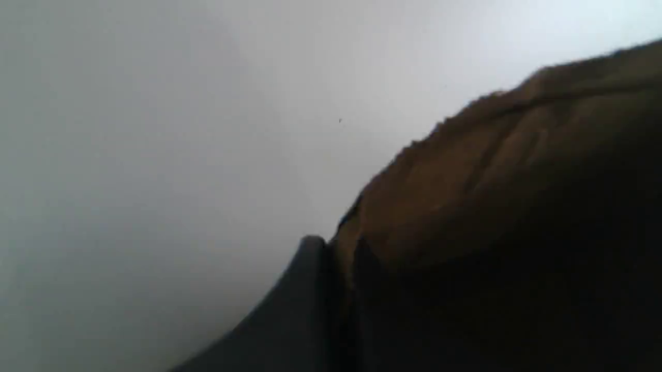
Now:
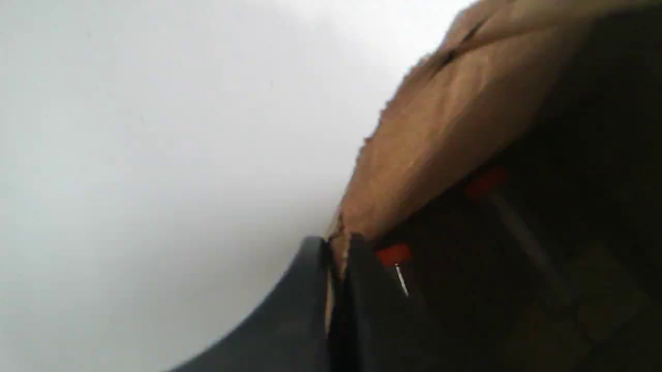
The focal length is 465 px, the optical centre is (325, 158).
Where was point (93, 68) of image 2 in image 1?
out of view
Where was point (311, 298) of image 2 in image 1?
on the gripper
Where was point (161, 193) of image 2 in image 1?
out of view
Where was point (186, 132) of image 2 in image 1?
out of view
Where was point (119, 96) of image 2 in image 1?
out of view
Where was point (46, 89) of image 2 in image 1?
out of view
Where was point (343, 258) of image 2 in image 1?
on the gripper
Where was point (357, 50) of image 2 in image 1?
out of view
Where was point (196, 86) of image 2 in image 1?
out of view
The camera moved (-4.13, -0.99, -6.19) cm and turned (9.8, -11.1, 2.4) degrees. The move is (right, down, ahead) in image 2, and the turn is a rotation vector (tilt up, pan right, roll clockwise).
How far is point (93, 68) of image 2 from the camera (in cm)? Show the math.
Same point in image 1: out of view, so can't triangulate
Depth by eye ≈ 39.3 cm
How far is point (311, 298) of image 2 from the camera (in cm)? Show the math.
Same point in image 1: it moves with the camera, so can't triangulate
Depth by eye ≈ 8.6 cm
